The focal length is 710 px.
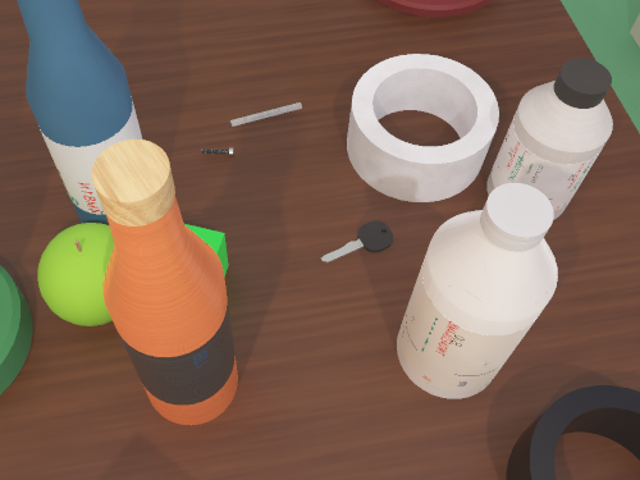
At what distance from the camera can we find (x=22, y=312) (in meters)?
0.452

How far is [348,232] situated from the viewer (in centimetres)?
52.8

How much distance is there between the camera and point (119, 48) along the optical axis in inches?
24.19

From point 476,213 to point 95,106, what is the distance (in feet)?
0.713

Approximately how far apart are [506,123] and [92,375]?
37.2 centimetres

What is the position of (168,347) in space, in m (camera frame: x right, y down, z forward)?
(-0.073, 0.052, 0.340)

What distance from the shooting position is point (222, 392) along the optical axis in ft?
1.403

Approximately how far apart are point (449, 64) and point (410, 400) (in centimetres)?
25.5

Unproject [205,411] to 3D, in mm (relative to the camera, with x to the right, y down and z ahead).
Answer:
(-70, 104, 434)

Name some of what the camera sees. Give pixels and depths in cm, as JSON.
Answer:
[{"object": "key", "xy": [365, 241], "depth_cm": 52.1}, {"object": "bottle", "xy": [67, 69], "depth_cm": 37.5}]

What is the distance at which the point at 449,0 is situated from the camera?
0.640m

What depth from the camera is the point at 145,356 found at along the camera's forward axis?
354 millimetres

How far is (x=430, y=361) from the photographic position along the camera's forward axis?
17.07 inches

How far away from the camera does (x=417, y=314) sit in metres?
0.416

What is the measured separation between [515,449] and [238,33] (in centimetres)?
40.6
